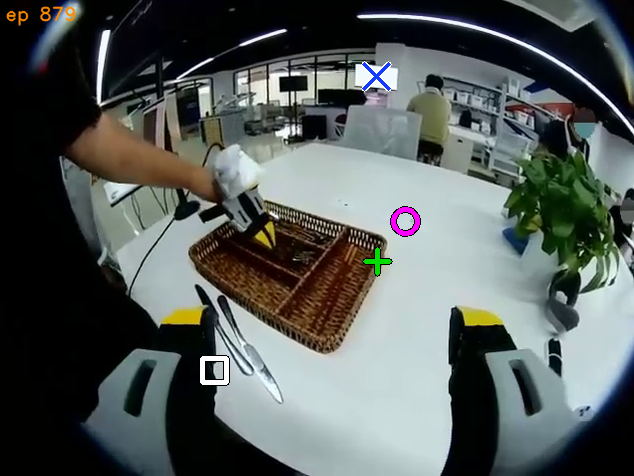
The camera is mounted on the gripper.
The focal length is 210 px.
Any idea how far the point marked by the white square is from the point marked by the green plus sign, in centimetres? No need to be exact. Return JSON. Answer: {"estimate_cm": 33}
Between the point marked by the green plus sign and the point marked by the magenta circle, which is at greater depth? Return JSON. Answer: {"estimate": "point marked by the magenta circle"}
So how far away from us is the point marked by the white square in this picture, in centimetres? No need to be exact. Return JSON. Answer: {"estimate_cm": 24}
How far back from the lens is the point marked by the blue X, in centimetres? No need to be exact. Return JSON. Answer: {"estimate_cm": 228}
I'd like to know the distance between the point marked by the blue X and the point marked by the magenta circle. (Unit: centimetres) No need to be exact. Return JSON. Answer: {"estimate_cm": 290}
